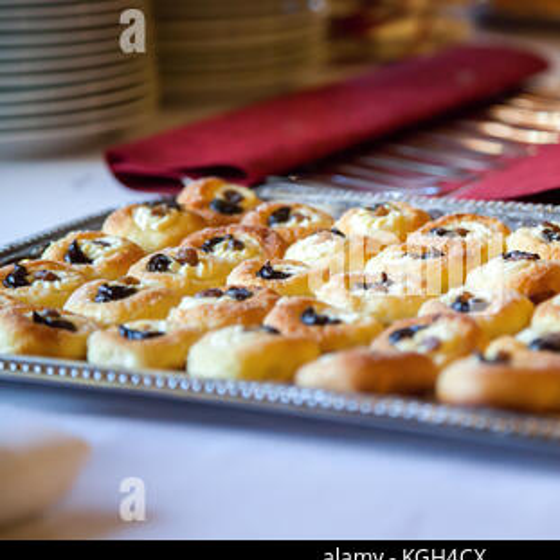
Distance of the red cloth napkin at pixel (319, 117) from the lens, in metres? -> Its depth is about 1.088 m.
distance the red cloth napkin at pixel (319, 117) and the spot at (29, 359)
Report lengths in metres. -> Best guess: 0.468 m.
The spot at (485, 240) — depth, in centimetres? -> It's about 79.0 cm away.
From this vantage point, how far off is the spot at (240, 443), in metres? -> It's about 0.623 m away.
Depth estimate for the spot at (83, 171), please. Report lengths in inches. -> I'd estimate 41.0 in.
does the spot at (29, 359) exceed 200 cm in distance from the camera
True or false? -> false
